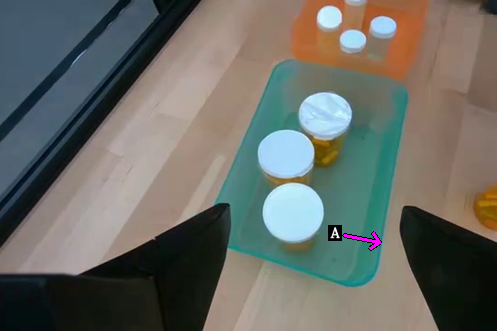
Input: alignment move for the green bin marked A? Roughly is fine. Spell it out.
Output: Right seventy-three millimetres; down one hundred three millimetres.
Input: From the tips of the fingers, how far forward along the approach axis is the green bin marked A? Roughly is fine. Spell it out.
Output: One hundred forty-one millimetres.
